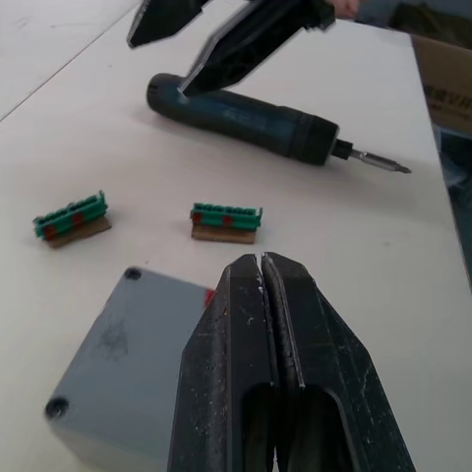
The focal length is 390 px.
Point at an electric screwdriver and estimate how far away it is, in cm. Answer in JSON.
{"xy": [291, 133], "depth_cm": 31.3}
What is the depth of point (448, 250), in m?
0.29
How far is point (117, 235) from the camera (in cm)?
25.9
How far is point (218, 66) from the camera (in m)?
0.21
